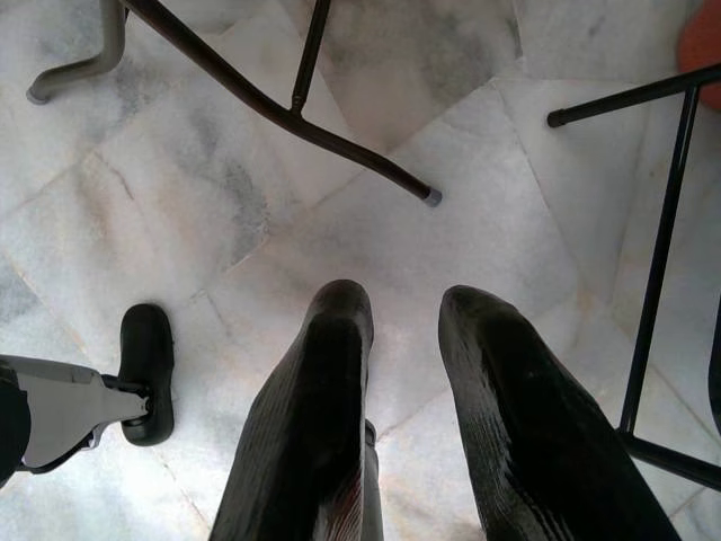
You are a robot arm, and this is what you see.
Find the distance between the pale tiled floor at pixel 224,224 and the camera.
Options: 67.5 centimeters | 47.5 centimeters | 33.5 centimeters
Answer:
67.5 centimeters
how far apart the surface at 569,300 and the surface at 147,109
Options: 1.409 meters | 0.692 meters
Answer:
0.692 meters
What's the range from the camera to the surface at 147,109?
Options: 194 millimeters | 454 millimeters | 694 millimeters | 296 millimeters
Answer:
694 millimeters
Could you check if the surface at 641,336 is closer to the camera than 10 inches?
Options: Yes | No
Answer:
No
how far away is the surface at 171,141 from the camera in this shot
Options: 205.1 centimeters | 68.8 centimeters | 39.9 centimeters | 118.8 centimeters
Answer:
68.8 centimeters
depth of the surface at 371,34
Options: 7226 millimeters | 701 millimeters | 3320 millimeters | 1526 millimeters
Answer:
701 millimeters
